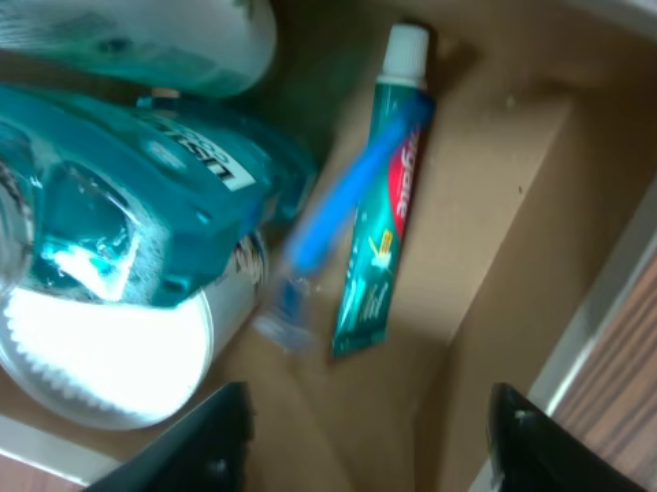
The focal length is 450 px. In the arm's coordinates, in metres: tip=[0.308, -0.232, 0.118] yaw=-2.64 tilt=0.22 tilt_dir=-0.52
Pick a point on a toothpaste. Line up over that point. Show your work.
Toothpaste: pixel (385, 205)
Where the gripper would land: (397, 259)
Gap right in the image ≈ -0.006 m
Gap up in the image ≈ 0.025 m
Image right, in the arm's axes = (cos(yaw), sin(yaw)) = (cos(-2.64), sin(-2.64)) = (-0.877, -0.481)
Image up, in the arm's axes = (-sin(yaw), cos(yaw)) = (0.481, -0.877)
Move = gap right × image right + gap up × image up = -0.006 × (-0.877, -0.481) + 0.025 × (0.481, -0.877) = (0.017, -0.019) m
New position = tip + move = (0.308, -0.232) + (0.017, -0.019) = (0.325, -0.251) m
Length of the move = √(0.017² + (-0.019)²) = 0.025 m
Lined up to begin with (within 0.02 m)? 0.025 ≥ 0.02, so no
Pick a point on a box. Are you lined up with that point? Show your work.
Box: pixel (567, 238)
Where the gripper would land: (397, 259)
Gap right in the image ≈ 0.059 m
Gap up in the image ≈ 0.022 m
Image right, in the arm's axes = (cos(yaw), sin(yaw)) = (cos(-2.64), sin(-2.64)) = (-0.877, -0.481)
Image up, in the arm's axes = (-sin(yaw), cos(yaw)) = (0.481, -0.877)
Move = gap right × image right + gap up × image up = 0.059 × (-0.877, -0.481) + 0.022 × (0.481, -0.877) = (-0.041, -0.048) m
New position = tip + move = (0.308, -0.232) + (-0.041, -0.048) = (0.267, -0.280) m
Length of the move = √((-0.041)² + (-0.048)²) = 0.063 m
Lined up (within 0.02 m)? 0.063 ≥ 0.02, so no
